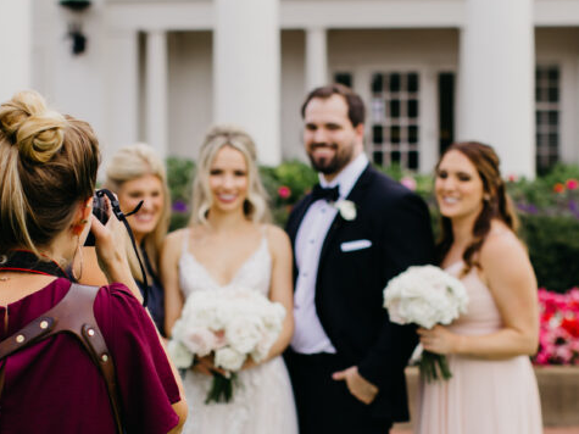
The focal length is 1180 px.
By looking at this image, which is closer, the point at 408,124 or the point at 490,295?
the point at 490,295

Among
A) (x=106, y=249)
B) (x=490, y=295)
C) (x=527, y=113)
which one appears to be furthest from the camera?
(x=527, y=113)

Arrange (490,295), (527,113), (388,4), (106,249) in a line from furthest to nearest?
(388,4) > (527,113) > (490,295) > (106,249)

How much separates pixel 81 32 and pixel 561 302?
10681 mm

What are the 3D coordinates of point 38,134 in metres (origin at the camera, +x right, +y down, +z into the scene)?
(-0.46, -0.15, 2.15)

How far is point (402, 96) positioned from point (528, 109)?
5.52 metres

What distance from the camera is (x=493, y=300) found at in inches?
176

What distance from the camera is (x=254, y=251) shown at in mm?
4798

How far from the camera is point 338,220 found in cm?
491

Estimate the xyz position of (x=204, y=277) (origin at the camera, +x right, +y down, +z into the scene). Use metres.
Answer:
(-0.35, 0.24, 4.78)

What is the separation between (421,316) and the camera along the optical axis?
4.32 metres

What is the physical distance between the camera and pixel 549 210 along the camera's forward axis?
12722 mm

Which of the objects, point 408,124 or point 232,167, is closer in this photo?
point 232,167

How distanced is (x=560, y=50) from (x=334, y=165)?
614 inches

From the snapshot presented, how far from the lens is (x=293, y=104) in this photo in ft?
63.7

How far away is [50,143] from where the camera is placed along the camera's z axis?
2.16 m

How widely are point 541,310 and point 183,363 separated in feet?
20.8

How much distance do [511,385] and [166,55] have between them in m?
15.5

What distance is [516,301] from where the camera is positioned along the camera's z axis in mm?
4420

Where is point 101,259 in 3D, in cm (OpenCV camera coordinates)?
(-41, 9, 255)

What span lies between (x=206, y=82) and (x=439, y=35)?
12.8 feet

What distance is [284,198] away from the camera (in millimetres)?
12917

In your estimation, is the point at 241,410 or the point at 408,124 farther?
the point at 408,124
